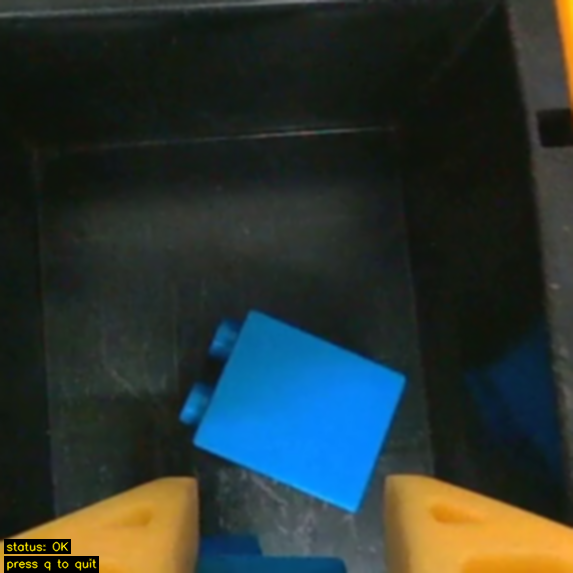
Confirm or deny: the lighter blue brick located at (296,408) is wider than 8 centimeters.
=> No.
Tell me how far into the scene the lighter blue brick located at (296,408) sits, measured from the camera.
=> 16.0 centimeters.
